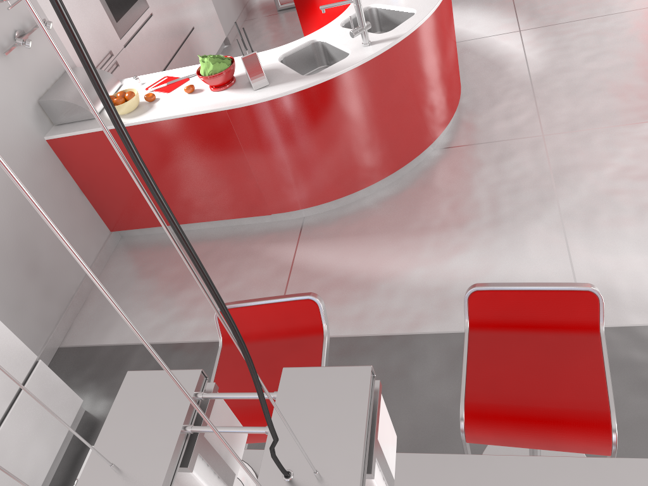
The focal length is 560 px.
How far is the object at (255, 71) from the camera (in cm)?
306.6
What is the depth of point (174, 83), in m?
3.436
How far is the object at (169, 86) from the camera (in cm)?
344.8
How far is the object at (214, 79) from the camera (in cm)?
320.1
